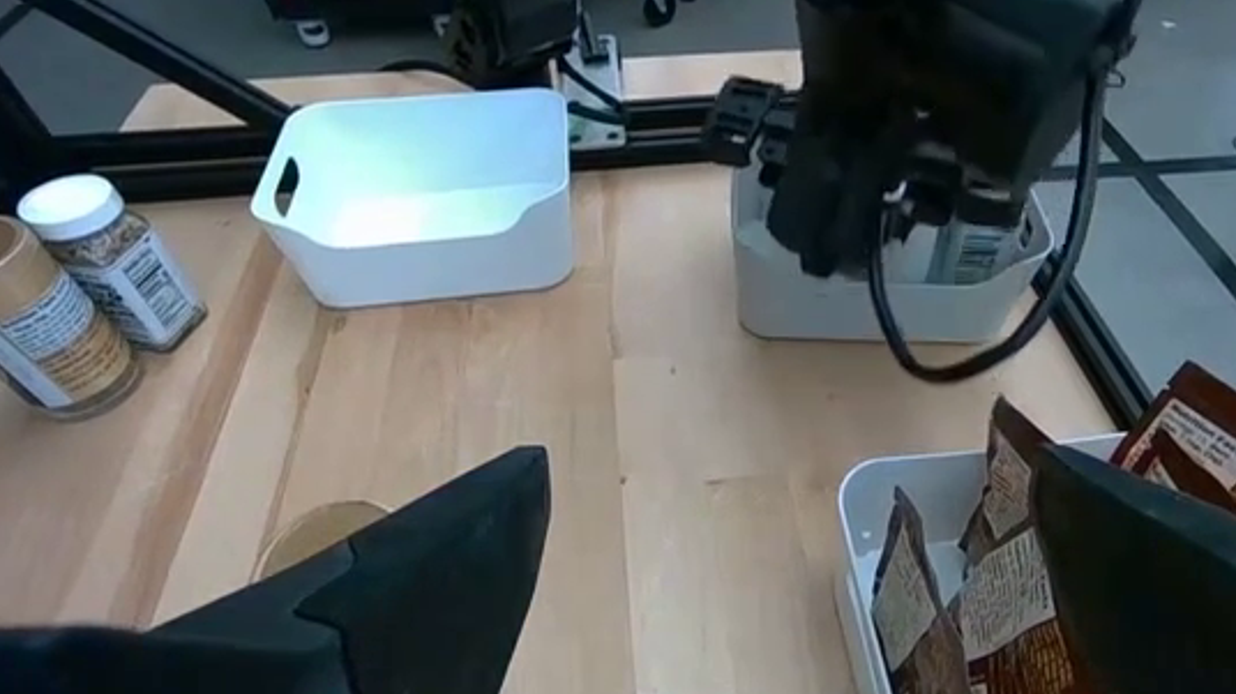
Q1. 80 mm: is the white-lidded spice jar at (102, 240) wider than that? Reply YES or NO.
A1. NO

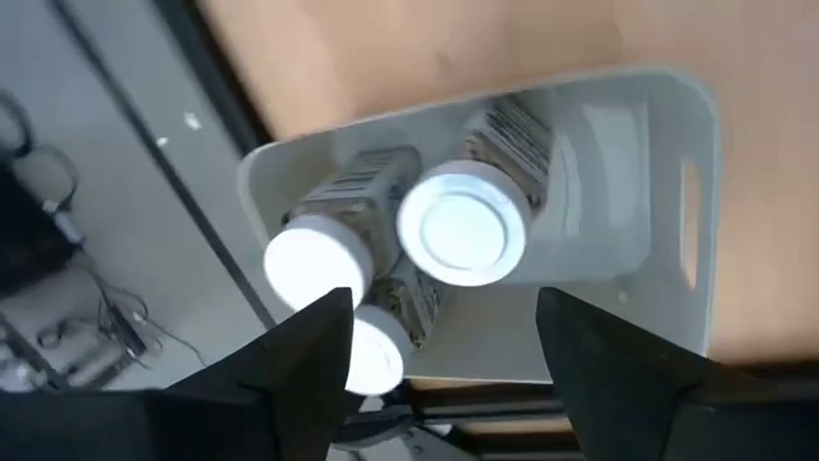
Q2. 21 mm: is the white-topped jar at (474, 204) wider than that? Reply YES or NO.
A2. YES

